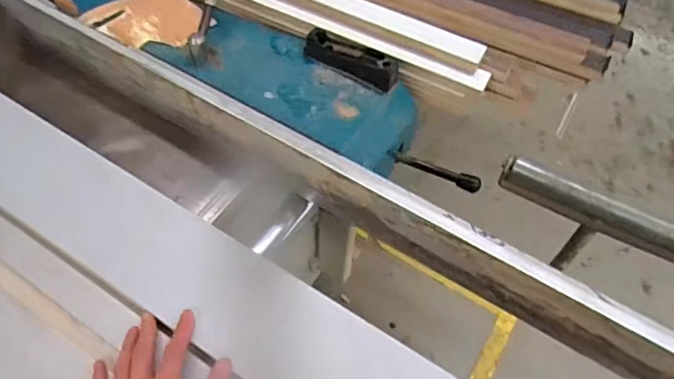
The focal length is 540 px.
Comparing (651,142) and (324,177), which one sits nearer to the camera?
(324,177)

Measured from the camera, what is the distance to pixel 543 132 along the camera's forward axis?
6.404ft

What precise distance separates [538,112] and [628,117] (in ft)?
1.375

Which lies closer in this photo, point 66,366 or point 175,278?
point 66,366

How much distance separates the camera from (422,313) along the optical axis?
150.6cm

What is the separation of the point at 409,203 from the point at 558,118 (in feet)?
5.469

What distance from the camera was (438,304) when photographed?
1513 mm

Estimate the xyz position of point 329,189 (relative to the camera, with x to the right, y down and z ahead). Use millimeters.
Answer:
(-9, 0, 642)

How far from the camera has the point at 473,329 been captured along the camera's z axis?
150.9 centimetres

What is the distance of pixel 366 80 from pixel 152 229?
338 millimetres

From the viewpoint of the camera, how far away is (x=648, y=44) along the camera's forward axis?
2.388 m

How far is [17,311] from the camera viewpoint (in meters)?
0.584

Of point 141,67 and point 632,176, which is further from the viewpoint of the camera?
point 632,176

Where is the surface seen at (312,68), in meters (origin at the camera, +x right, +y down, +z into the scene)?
(-0.034, -0.171, 0.757)

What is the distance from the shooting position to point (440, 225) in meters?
0.571

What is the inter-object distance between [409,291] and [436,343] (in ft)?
0.528

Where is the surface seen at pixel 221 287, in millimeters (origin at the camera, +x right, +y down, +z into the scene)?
(-130, 110, 603)

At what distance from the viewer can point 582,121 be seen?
6.472ft

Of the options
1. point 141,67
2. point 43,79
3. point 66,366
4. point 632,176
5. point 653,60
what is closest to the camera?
point 66,366

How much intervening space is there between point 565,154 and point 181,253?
1678 millimetres

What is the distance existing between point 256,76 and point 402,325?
0.984m

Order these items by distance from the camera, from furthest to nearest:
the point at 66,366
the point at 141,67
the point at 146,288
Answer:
the point at 141,67
the point at 146,288
the point at 66,366

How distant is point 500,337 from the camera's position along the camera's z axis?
1.502 metres
